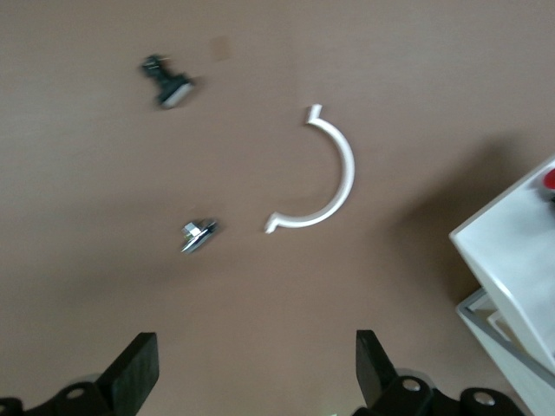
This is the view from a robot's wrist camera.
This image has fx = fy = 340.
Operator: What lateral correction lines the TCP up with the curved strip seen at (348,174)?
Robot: 0.109 meters right
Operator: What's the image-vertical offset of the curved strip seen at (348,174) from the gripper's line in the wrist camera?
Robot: 0.087 meters up
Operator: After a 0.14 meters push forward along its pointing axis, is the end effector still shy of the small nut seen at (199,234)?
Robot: Yep
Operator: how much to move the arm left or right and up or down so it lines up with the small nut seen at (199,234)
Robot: 0.107 meters left, 0.000 meters up
